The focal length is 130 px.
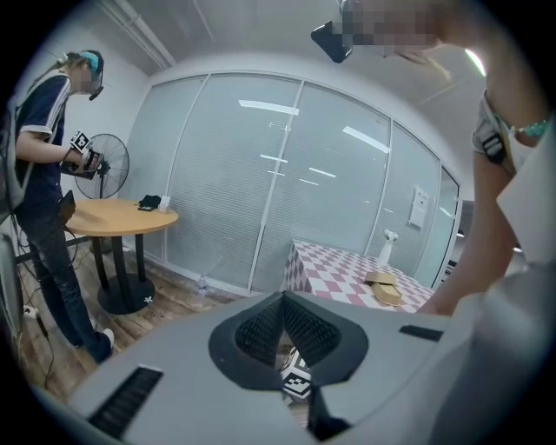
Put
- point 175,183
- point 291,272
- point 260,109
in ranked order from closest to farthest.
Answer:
point 291,272, point 260,109, point 175,183

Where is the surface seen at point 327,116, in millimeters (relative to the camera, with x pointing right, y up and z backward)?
(460, 1036, -1015)

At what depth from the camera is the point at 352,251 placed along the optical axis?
3.982 feet

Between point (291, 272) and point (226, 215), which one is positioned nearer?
point (291, 272)

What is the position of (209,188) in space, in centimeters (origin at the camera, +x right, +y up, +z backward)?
(-65.5, 33.6, -111.5)

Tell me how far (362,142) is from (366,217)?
0.760 m

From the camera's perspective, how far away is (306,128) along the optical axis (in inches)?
40.83

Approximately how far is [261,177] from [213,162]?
494 millimetres

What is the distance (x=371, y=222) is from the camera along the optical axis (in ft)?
3.842

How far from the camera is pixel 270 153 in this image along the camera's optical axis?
107.3 cm

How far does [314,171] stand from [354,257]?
2.717 feet

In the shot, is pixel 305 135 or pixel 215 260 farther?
pixel 215 260

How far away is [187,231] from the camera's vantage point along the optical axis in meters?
1.178

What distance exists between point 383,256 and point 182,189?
199.3 centimetres

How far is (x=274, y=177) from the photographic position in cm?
110.5

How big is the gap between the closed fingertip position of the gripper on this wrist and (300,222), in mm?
1077

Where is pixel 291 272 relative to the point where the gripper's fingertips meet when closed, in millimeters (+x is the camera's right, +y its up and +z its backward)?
(68, -271, -739)

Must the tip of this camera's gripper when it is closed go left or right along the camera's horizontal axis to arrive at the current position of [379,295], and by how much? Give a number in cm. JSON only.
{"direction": "right", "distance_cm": 41.1}

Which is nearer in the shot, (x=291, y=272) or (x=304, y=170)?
(x=291, y=272)

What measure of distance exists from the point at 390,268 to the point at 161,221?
5.955 ft

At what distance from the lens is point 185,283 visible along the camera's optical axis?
1.136 meters

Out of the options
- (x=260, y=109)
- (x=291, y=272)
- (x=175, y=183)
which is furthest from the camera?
(x=175, y=183)

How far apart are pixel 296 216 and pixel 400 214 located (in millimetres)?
1202

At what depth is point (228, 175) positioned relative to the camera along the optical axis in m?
1.099

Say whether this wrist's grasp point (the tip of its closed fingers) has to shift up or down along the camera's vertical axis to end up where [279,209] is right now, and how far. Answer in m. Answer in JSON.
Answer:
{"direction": "up", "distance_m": 0.180}

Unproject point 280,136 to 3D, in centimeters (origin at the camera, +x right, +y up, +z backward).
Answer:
(0.0, 79.2, -104.8)

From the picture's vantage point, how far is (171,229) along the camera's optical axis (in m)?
1.175
